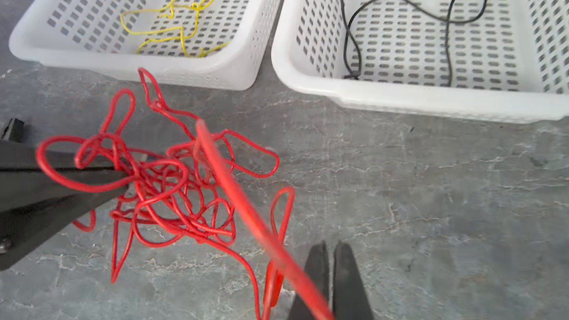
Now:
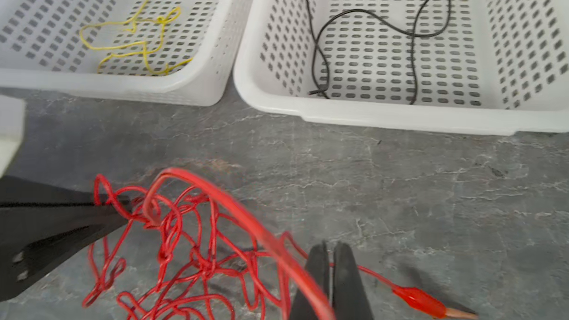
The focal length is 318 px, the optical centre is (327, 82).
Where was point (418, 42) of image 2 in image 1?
[452, 29]
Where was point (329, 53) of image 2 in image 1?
[360, 40]
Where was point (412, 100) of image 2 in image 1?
[447, 87]
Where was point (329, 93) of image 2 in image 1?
[361, 79]
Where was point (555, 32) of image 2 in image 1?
out of view
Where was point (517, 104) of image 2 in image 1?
[560, 92]
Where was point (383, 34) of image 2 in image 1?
[415, 20]
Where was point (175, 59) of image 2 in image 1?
[209, 45]
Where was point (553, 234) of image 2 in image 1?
out of view
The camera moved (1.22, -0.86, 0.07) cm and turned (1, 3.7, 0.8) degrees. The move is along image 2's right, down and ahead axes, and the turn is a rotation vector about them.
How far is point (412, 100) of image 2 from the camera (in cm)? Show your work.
In image 1: (447, 87)
Lens distortion: small
Corrected for the turn = (447, 87) rotated by (-1, -3.7, -0.8) degrees = (424, 91)
Parallax in x = 424 − 412 = 12 px
Pixels from centre = 424 − 327 = 97 px
Depth = (focal length × move right − pixels from centre × move ahead) ÷ parallax = (318 × 1.22 − 97 × 0.07) ÷ 12 = (387.96 − 6.79) ÷ 12 = 381.17 ÷ 12 = 31.8 cm
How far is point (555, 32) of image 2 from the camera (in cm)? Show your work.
In image 1: out of view, so can't triangulate
Depth ≈ 25.0 cm
